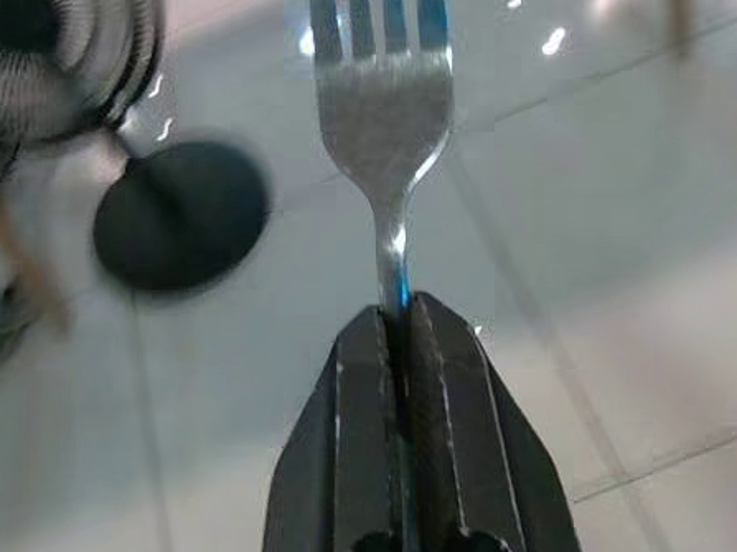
Between the spot at <528, 445> and the silver fork @ <376, 89>, the greater distance from the camera belongs to the silver fork @ <376, 89>.
From where the picture was taken, the spot at <76, 7> is about 73.0 centimeters away.
Measured point to point, the spot at <528, 445> and the spot at <81, 116> are 81.3 centimeters apart.
The spot at <131, 392> sits 92.9 centimeters from the camera.
The spot at <599, 276> lies at a distance from the silver fork @ <376, 89> of about 82.2 centimeters.
The spot at <625, 173> appears at a camera distance of 93.3 centimeters.
Measured from the camera, the spot at <503, 312> is 88.2 centimeters away.
Looking through the camera, the spot at <81, 116> is about 77.3 centimeters away.
